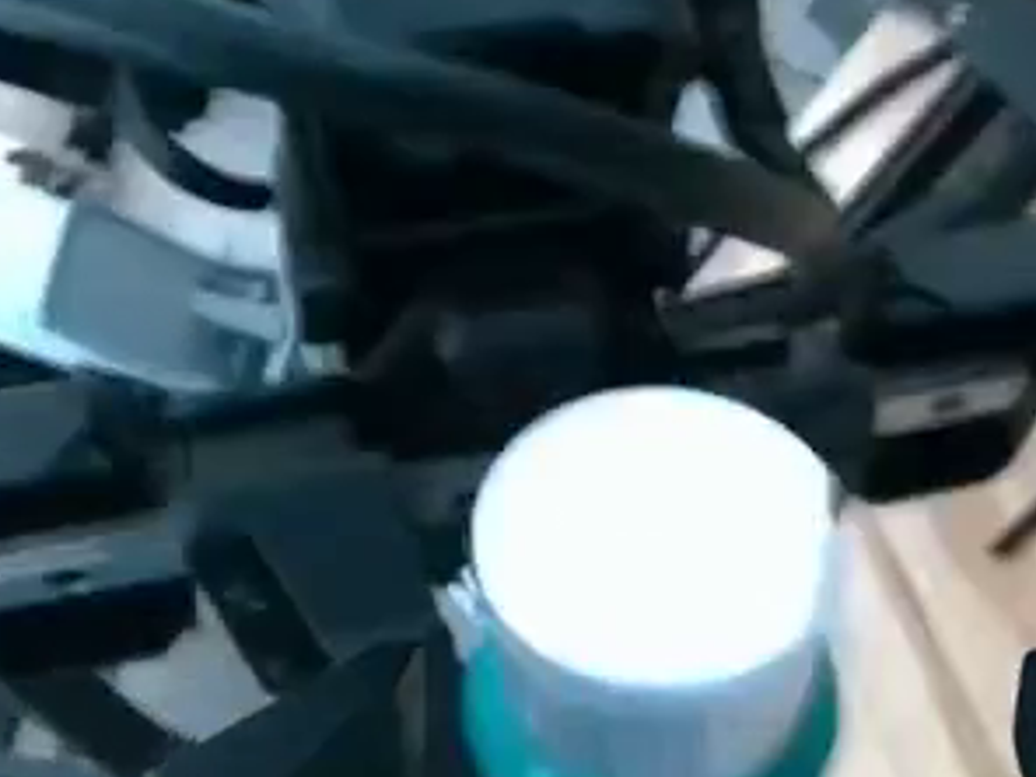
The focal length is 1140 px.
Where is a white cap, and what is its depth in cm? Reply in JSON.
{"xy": [652, 533], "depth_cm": 8.3}
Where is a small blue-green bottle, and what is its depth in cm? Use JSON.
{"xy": [652, 719], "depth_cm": 7.9}
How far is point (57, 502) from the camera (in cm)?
15.5
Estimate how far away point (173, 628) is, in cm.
18.5
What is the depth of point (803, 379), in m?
0.170
